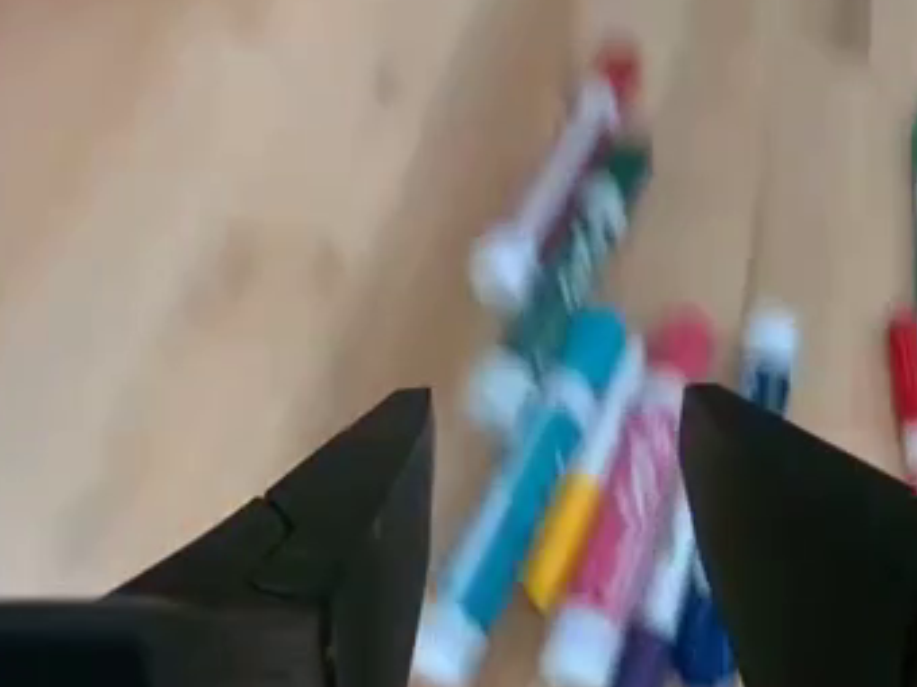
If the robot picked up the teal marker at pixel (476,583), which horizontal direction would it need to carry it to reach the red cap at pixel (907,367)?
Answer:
right
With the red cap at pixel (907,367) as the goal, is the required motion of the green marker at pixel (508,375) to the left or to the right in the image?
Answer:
right
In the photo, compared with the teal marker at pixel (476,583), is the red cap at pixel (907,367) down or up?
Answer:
up
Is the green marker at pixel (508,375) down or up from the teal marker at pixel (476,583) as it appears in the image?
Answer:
up
